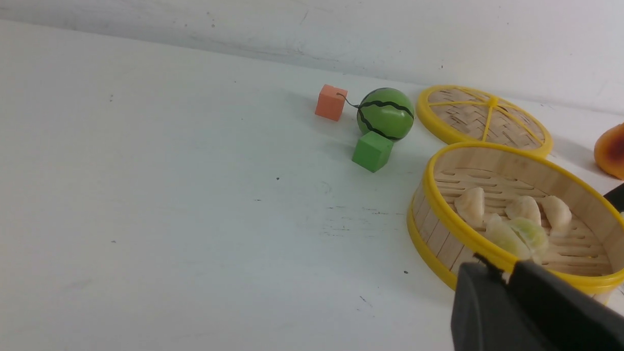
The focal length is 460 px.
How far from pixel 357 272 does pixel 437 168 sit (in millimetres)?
168

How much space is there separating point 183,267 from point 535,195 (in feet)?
1.36

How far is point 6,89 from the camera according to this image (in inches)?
22.50

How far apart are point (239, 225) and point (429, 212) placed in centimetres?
19.0

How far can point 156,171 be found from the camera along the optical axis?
502 millimetres

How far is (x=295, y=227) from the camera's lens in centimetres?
47.3

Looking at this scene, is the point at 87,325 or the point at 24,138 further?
the point at 24,138

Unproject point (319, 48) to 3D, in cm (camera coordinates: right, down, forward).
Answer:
(1.4, -22.4, 81.5)

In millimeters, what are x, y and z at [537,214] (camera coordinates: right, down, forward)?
(245, 43, 499)

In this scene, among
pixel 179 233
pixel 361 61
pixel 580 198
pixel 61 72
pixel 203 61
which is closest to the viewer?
pixel 179 233

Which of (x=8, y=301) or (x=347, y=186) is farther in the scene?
(x=347, y=186)

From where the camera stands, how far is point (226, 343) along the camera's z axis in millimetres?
353

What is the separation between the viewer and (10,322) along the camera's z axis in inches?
13.11

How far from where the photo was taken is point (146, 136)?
549mm

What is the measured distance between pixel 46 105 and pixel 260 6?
0.36 m

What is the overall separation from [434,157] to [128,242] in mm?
328

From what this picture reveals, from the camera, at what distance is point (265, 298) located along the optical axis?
0.39 m

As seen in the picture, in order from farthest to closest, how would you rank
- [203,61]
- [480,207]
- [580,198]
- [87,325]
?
[203,61] > [580,198] > [480,207] > [87,325]

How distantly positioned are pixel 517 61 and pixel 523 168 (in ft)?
1.18

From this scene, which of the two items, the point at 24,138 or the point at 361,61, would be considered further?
the point at 361,61

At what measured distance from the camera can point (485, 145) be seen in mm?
566

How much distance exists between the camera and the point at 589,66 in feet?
2.83

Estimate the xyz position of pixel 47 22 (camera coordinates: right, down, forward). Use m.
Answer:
(-0.427, -0.247, 0.759)
